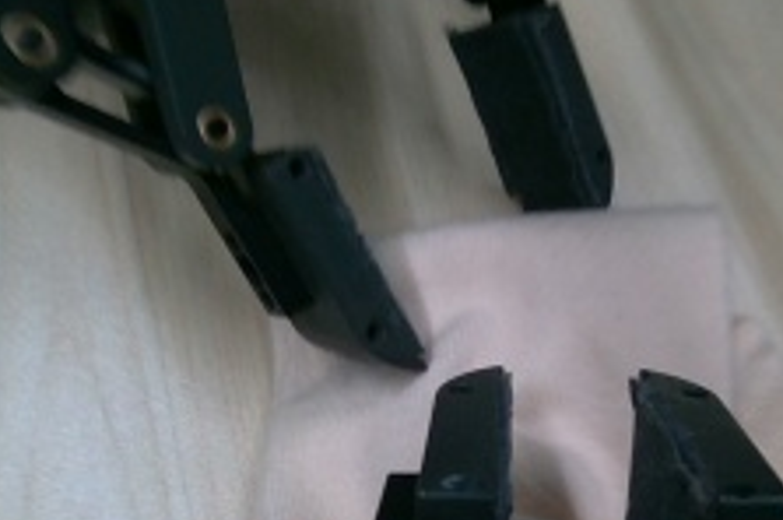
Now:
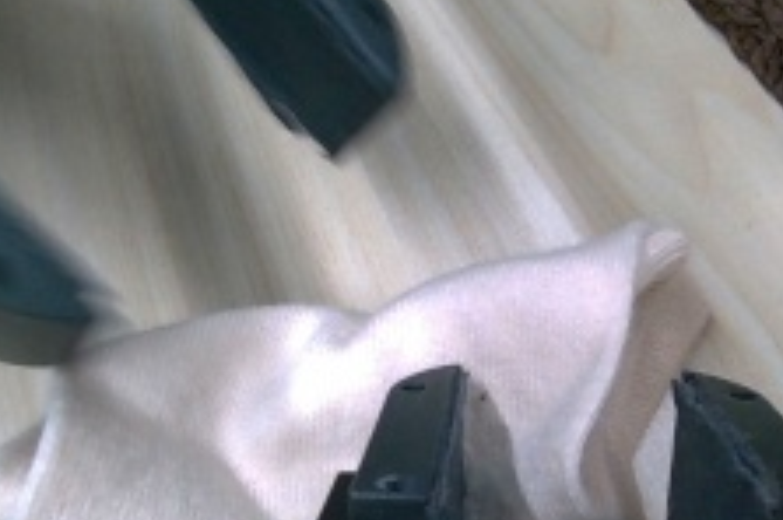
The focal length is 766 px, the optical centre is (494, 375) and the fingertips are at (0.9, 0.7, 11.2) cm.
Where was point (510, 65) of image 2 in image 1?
[714, 134]
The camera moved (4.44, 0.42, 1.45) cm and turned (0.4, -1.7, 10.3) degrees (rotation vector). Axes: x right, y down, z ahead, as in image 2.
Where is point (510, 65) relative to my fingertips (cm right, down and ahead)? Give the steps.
Match in image 1: (714, 134)
Lens distortion: small
With the camera's turn undone = (714, 134) rotated by (-0.4, 1.7, -10.3) degrees = (692, 100)
Parallax in x = 692 - 510 = 182 px
Pixels from centre = 692 - 494 = 198 px
Depth = (focal length * move right - pixels from centre * move ahead) / parallax = (766 * 4.44 - 198 * 1.45) / 182 = (3401.04 - 287.1) / 182 = 3113.94 / 182 = 17.1 cm
Right of the camera = (x - centre x) * depth / focal length = (510 - 494) * 17.1 / 766 = 0.4 cm
Down from the camera = (y - centre y) * depth / focal length = (65 - 375) * 17.1 / 766 = -6.9 cm
Offset = (right, down, depth) - fingertips = (0.4, -6.9, 17.1) - (0.9, 0.7, 11.2) = (-0.5, -7.6, 5.9) cm
Between the fingers? no
